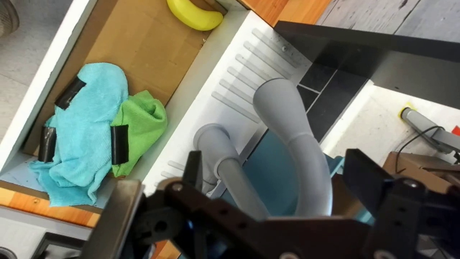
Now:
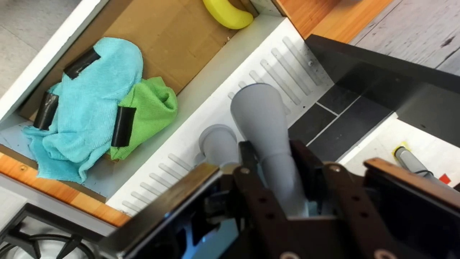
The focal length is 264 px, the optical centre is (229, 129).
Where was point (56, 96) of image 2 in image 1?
[53, 128]
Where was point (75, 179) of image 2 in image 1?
[86, 201]
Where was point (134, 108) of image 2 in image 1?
[126, 125]
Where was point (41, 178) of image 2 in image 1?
[54, 207]
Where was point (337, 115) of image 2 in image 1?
[318, 92]
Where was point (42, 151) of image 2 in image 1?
[50, 182]
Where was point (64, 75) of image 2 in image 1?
[56, 107]
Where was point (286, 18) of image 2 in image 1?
[251, 10]
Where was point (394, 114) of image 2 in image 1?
[370, 81]
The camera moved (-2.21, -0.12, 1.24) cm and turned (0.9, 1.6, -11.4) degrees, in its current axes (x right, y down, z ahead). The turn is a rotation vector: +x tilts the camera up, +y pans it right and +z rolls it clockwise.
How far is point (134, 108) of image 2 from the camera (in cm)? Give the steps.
Match in image 1: (126, 125)
Lens distortion: small
Corrected for the turn = (126, 125) rotated by (-0.9, -1.6, 11.4) degrees = (120, 108)
Disparity in x = 120 − 134 = -14 px
Pixels from centre = 120 − 229 = -109 px
Depth = (focal length × move right − pixels from centre × move ahead) ÷ disparity = (264 × (-2.21) − (-109) × 1.24) ÷ (-14) = (-583.44 − (-135.16)) ÷ (-14) = -448.28 ÷ (-14) = 32.0 cm
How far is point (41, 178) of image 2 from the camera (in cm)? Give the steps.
Match in image 1: (54, 207)
Lens distortion: small
Corrected for the turn = (54, 207) rotated by (-0.9, -1.6, 11.4) degrees = (30, 175)
Disparity in x = 30 − 41 = -11 px
Pixels from centre = 30 − 229 = -199 px
Depth = (focal length × move right − pixels from centre × move ahead) ÷ disparity = (264 × (-2.21) − (-199) × 1.24) ÷ (-11) = (-583.44 − (-246.76)) ÷ (-11) = -336.68 ÷ (-11) = 30.6 cm
